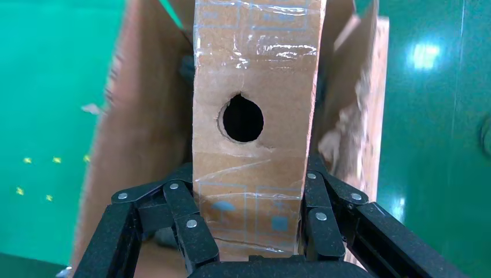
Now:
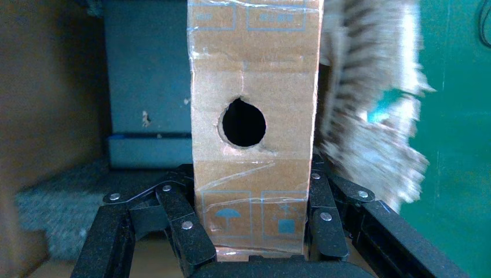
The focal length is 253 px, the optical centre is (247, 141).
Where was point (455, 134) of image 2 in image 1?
[423, 217]
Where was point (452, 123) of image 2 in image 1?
[421, 209]
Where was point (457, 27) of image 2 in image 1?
[426, 150]
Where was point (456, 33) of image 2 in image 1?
[425, 154]
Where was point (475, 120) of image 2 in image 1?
[437, 211]
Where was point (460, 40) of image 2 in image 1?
[428, 158]
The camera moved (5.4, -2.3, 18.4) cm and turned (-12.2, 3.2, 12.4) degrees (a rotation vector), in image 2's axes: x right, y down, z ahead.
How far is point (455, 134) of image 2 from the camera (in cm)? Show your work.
Same point in image 1: (423, 217)
Lens distortion: small
Corrected for the turn = (423, 217) rotated by (12.2, -3.2, -12.4) degrees = (405, 125)
Disparity in x = 405 - 455 = -50 px
Pixels from centre = 405 - 247 = 158 px
Depth = (focal length * move right - pixels from centre * move ahead) / disparity = (253 * 5.4 - 158 * 18.4) / (-50) = (1366.2 - 2907.2) / (-50) = -1541 / (-50) = 30.8 cm
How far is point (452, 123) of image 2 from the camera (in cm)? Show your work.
Same point in image 1: (421, 209)
Lens distortion: small
Corrected for the turn = (421, 209) rotated by (12.2, -3.2, -12.4) degrees = (402, 118)
Disparity in x = 402 - 452 = -50 px
Pixels from centre = 402 - 247 = 155 px
Depth = (focal length * move right - pixels from centre * move ahead) / disparity = (253 * 5.4 - 155 * 18.4) / (-50) = (1366.2 - 2852) / (-50) = -1485.8 / (-50) = 29.7 cm
